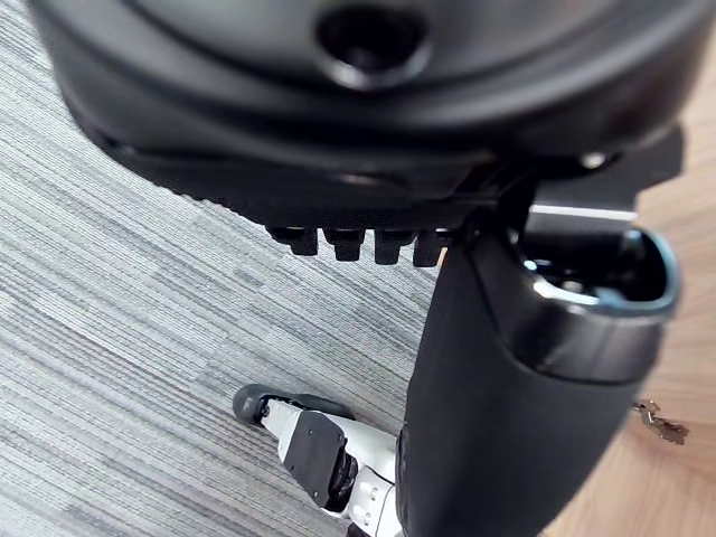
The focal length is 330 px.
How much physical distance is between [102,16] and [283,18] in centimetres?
2.3

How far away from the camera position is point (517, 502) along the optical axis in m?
0.064

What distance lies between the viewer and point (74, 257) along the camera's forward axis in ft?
1.597

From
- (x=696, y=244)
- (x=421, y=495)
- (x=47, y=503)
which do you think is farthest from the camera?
(x=47, y=503)

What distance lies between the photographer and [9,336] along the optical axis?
17.80 inches

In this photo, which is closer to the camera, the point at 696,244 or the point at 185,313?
the point at 696,244

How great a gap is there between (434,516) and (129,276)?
0.574 meters

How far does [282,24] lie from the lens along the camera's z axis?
0.037 meters

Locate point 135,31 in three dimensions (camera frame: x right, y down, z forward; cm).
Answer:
(-2.9, -3.1, 4.0)

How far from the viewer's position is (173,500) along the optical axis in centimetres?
47.1

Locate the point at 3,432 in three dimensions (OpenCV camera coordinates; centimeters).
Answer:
(-49.5, 19.3, 43.3)

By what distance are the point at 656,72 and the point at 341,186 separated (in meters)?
0.042

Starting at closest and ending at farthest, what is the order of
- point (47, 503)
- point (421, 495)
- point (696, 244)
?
1. point (421, 495)
2. point (696, 244)
3. point (47, 503)

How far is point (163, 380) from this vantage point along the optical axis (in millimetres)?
491

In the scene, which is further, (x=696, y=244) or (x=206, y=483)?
(x=206, y=483)

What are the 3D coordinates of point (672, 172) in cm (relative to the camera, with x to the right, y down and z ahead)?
(4.5, -1.7, 5.0)

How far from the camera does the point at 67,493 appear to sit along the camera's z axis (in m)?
0.442

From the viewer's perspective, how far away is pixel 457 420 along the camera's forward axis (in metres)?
0.065

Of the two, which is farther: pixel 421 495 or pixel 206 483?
pixel 206 483

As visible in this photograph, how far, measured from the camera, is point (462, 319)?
65mm

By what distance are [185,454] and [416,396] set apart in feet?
1.743

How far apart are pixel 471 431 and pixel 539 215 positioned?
4.0 centimetres

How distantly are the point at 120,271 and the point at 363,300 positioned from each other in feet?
1.229
